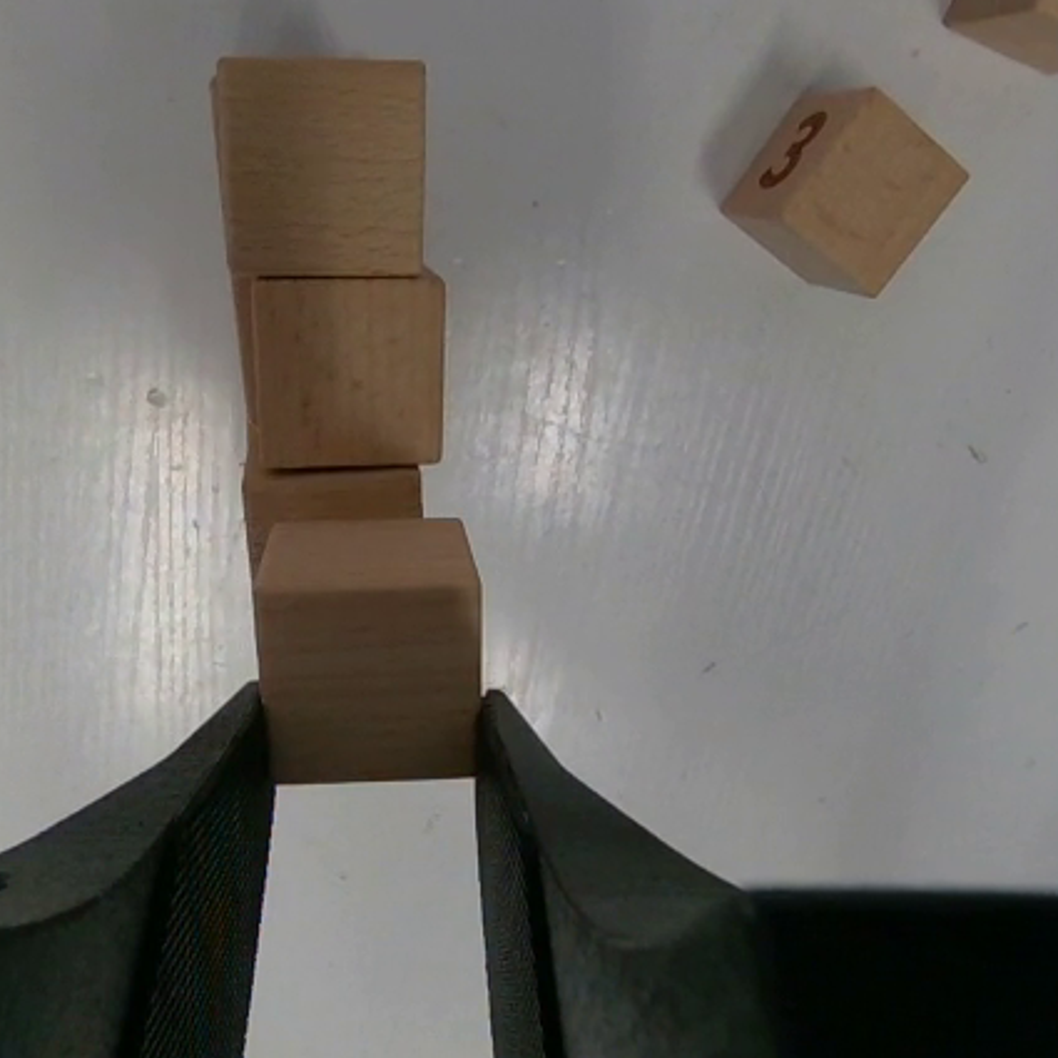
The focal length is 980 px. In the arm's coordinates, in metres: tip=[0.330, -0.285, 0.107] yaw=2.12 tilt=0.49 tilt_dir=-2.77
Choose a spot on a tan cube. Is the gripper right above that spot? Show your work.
Tan cube: at (387, 494)
Going straight down, the gripper lands at: (375, 704)
Gap right in the picture ≈ 0.004 m
Gap up in the picture ≈ 0.026 m
Picture right, in the arm's axes = (cos(yaw), sin(yaw)) = (cos(2.12), sin(2.12)) = (-0.522, 0.853)
Picture up, in the arm's axes = (-sin(yaw), cos(yaw)) = (-0.853, -0.522)
Move = gap right × picture right + gap up × picture up = 0.004 × (-0.522, 0.853) + 0.026 × (-0.853, -0.522) = (-0.024, -0.010) m
Target = tip + move = (0.330, -0.285) + (-0.024, -0.010) = (0.306, -0.295) m
Length of the move = √((-0.024)² + (-0.010)²) = 0.026 m
Lined up (within 0.02 m)? 0.026 ≥ 0.02, so no
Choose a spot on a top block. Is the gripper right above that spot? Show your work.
Top block: at (322, 135)
Going straight down, the gripper lands at: (375, 704)
Gap right in the picture ≈ -0.006 m
Gap up in the picture ≈ 0.081 m
Picture right, in the arm's axes = (cos(yaw), sin(yaw)) = (cos(2.12), sin(2.12)) = (-0.522, 0.853)
Picture up, in the arm's axes = (-sin(yaw), cos(yaw)) = (-0.853, -0.522)
Move = gap right × picture right + gap up × picture up = -0.006 × (-0.522, 0.853) + 0.081 × (-0.853, -0.522) = (-0.066, -0.047) m
Target = tip + move = (0.330, -0.285) + (-0.066, -0.047) = (0.264, -0.332) m
Length of the move = √((-0.066)² + (-0.047)²) = 0.081 m
Lined up (within 0.02 m)? 0.081 ≥ 0.02, so no
